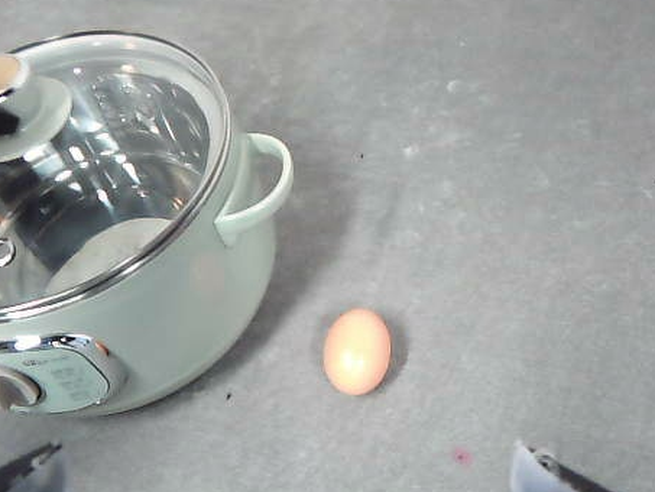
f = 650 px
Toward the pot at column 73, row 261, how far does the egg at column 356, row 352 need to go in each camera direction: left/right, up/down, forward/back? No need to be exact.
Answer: 21 cm left / 7 cm up / 10 cm forward
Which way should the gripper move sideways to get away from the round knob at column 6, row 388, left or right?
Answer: Right
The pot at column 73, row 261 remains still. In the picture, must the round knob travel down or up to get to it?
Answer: Up
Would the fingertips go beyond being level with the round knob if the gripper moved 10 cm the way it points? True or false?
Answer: False
